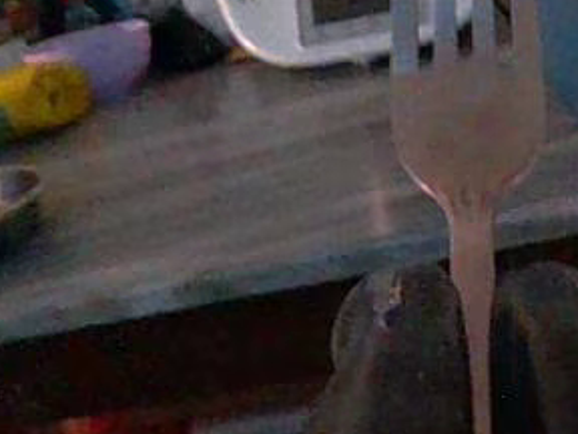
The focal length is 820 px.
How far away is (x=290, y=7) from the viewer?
2.557 ft

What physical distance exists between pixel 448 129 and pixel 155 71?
89.5 cm

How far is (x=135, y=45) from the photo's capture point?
3.014ft

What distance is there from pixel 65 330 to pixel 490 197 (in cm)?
37.6

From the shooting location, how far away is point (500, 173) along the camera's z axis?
11.2 centimetres

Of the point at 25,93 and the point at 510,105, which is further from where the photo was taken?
the point at 25,93

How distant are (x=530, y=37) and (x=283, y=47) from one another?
663 mm

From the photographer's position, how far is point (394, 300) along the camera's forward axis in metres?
0.085

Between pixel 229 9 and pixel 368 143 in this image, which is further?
pixel 229 9

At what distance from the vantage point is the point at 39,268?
496mm

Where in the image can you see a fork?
(464,109)

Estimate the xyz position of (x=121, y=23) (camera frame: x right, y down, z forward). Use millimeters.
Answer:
(-185, -218, 983)

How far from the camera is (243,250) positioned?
0.441m

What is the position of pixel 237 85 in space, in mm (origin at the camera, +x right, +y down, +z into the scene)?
(-47, -130, 838)

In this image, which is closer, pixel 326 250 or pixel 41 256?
pixel 326 250

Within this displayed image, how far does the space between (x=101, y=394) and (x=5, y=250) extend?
4.57 inches

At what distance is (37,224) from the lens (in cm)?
55.4

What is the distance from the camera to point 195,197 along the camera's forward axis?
1.777 feet
